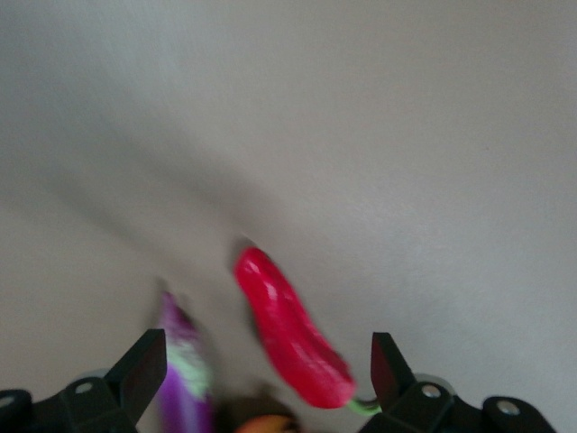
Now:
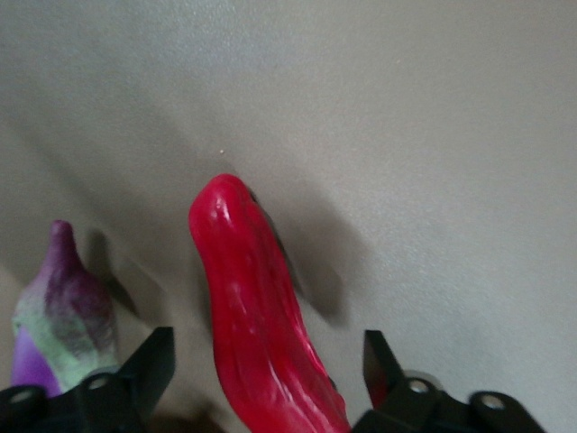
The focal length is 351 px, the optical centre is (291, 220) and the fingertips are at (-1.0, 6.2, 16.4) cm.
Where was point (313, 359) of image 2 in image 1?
[322, 342]
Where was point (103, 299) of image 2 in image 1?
[198, 331]
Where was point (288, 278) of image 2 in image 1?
[297, 298]
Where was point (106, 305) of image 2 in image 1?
[200, 334]
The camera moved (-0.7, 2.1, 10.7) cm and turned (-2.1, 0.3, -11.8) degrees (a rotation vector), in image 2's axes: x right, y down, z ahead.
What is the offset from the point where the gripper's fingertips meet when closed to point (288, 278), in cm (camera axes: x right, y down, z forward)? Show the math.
Match in image 1: (297, 298)
Lens distortion: small
With the camera's turn undone = (297, 298) rotated by (2.1, -0.3, 11.8) degrees = (280, 284)
Parallax in x = 280 - 288 = -8 px, too small to triangulate
Depth: about 14.5 cm
Right of the camera = (x - centre x) * depth / focal length = (288 - 291) * 14.5 / 351 = -0.1 cm
Down from the camera = (y - centre y) * depth / focal length = (278 - 220) * 14.5 / 351 = 2.4 cm
Offset = (right, down, depth) - fingertips = (-0.1, 2.4, 14.5) - (-1.0, 6.2, 16.4) = (0.9, -3.8, -1.9) cm
Between the fingers? no
